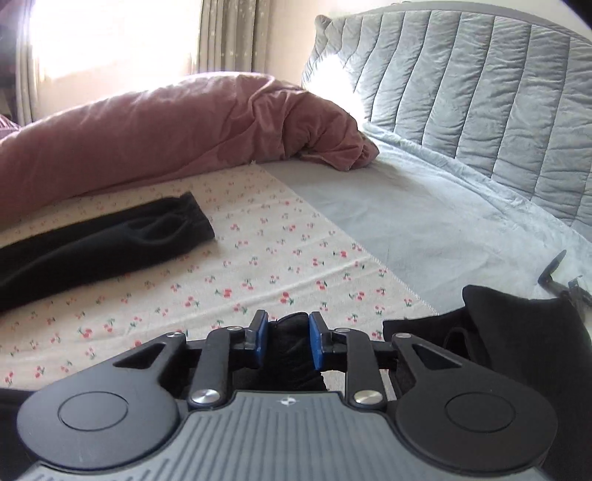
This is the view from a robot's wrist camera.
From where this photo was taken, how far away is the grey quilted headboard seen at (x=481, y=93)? 54.8 cm.
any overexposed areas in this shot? yes, the window at upper left is blown out
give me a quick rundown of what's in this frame A gripper with two dark jaws is in the foreground, facing a bed with a patterned sheet and a padded headboard. A rolled or bunched pink cover lies across the far side of the bed, and black fabric items are on and near it. A curtained window is in the background.
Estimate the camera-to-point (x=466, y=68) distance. 56.7 cm.
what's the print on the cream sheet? small red cherry-like or floral motifs
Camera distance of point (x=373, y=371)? 6.8 cm.
